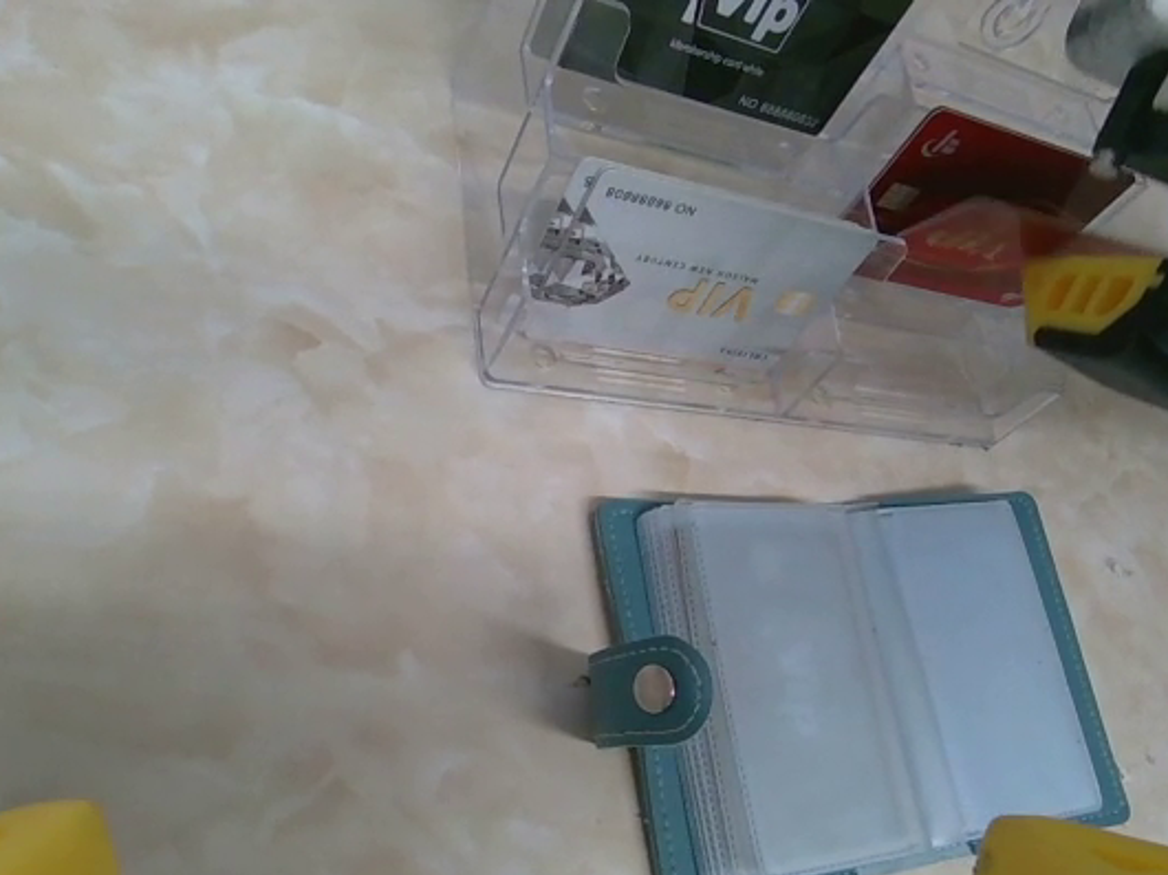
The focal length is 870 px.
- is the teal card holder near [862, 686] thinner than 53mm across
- no
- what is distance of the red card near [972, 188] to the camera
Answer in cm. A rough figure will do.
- about 25cm
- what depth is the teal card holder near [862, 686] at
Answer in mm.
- about 231mm
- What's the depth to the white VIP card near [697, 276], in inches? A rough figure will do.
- about 9in
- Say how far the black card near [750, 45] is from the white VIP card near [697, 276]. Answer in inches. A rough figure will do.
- about 2in
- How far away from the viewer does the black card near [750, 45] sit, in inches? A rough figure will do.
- about 9in
